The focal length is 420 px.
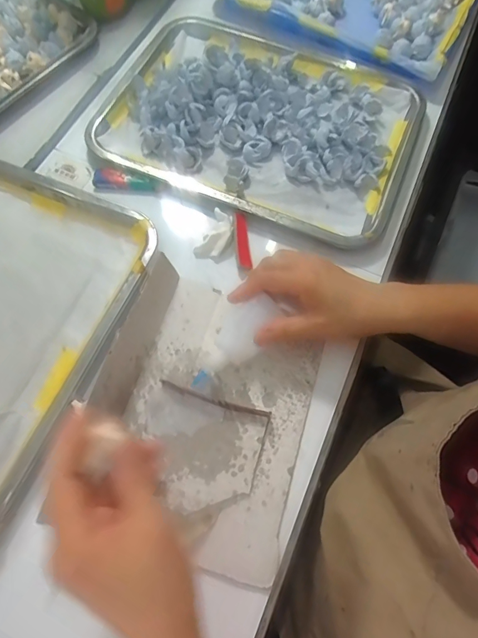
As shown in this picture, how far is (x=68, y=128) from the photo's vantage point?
0.49 m

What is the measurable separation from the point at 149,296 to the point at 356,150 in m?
0.30

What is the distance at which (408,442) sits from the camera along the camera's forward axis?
0.25 meters

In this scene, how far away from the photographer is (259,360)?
0.39 m

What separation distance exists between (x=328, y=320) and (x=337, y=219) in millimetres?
154

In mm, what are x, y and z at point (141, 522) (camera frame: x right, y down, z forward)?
(-53, 111, 226)

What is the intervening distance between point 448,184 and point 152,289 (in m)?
0.64

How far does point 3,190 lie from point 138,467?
0.36 m

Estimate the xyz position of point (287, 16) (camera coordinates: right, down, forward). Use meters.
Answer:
(0.064, -0.391, 0.540)

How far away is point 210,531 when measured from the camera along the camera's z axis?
331 mm

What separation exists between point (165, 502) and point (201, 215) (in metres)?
0.28

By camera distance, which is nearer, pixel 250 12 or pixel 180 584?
pixel 180 584

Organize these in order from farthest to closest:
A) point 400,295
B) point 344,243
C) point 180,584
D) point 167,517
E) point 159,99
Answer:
point 159,99
point 344,243
point 400,295
point 167,517
point 180,584

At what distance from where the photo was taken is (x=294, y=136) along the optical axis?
0.48 meters

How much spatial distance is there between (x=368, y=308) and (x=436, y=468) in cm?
16.2

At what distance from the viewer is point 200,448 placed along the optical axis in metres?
0.36

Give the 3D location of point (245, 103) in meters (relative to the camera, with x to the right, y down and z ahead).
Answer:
(0.008, -0.255, 0.492)

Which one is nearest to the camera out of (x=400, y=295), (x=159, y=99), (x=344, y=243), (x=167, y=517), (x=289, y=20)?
(x=167, y=517)

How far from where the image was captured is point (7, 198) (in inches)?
17.43

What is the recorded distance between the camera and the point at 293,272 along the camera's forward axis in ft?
1.17

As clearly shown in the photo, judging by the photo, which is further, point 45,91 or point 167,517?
point 45,91

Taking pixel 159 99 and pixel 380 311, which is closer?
pixel 380 311

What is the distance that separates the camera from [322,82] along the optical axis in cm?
52.0
